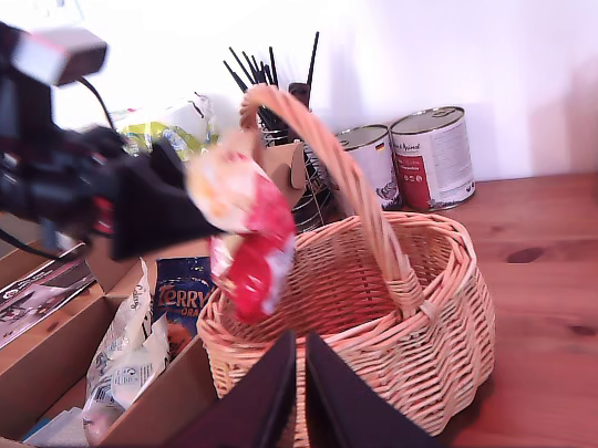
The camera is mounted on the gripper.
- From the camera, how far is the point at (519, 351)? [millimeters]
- Approximately 410 mm
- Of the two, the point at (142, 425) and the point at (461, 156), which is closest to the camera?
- The point at (142, 425)
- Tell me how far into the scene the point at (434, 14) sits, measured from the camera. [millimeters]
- Approximately 653 mm
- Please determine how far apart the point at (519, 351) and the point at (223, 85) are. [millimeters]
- Approximately 617 mm
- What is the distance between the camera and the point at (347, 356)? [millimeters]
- Approximately 291 mm
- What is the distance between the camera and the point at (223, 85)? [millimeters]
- Approximately 832 mm
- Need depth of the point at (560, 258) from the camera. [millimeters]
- Approximately 514 mm
